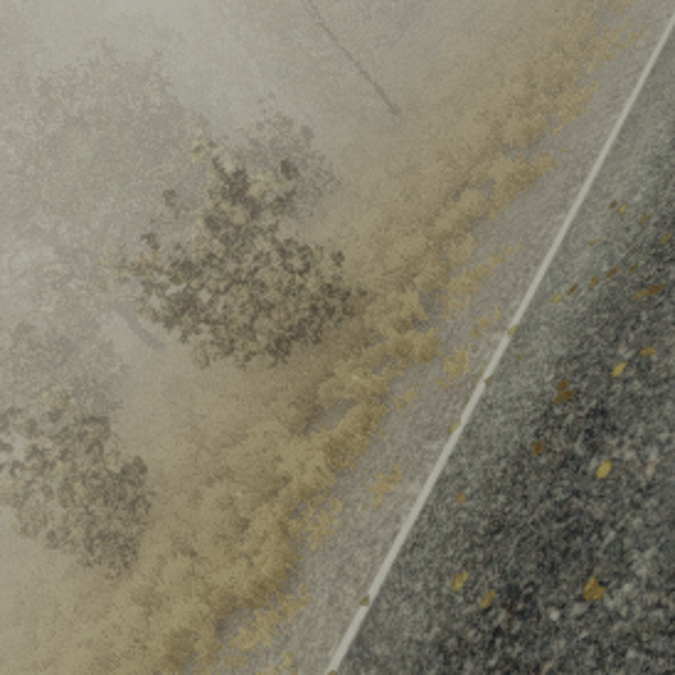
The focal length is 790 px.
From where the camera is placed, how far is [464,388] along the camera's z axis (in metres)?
8.56

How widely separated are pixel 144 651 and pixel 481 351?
18.5ft

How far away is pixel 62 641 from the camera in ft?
39.9

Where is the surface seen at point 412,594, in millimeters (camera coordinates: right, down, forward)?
(554, 1995, 6443)

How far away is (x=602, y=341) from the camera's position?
6.89 meters

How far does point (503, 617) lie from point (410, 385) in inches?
172

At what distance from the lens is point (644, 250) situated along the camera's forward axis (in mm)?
7409

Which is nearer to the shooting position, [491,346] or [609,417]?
[609,417]

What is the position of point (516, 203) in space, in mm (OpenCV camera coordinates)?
(2451, -1923, 11249)

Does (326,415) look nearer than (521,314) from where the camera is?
No

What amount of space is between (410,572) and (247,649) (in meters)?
2.31

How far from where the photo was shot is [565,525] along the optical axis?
5644 millimetres

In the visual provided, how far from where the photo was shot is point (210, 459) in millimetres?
11882

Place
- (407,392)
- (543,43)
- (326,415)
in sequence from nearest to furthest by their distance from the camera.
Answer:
(407,392), (326,415), (543,43)

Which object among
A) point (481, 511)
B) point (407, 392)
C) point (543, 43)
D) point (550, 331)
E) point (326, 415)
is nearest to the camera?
point (481, 511)

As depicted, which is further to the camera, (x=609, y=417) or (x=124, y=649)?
(x=124, y=649)

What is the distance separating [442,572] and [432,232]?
23.1ft

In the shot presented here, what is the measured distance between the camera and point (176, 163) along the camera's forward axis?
20430 millimetres

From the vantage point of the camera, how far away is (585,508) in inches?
221

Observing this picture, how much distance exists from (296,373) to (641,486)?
6.90 metres

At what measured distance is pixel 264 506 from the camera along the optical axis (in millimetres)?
9640

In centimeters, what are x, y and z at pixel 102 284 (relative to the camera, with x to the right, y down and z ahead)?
(-342, -79, 1104)

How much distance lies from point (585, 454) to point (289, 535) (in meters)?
4.22
